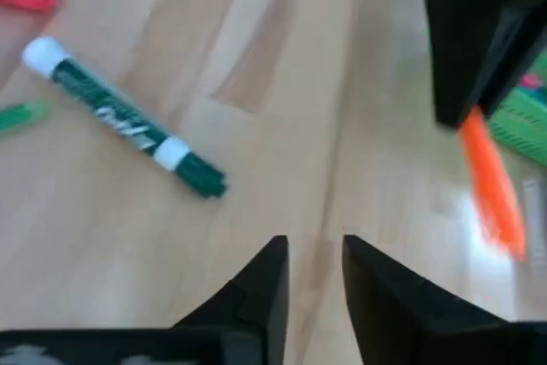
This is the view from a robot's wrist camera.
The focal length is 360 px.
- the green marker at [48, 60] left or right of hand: left
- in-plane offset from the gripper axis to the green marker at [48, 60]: left: 13.0 cm; up: 5.6 cm
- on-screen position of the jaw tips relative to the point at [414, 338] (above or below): above
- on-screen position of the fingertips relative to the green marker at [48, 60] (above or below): below
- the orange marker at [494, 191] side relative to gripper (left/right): right
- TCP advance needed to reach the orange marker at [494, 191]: 4.8 cm
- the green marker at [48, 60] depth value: 17.5 cm
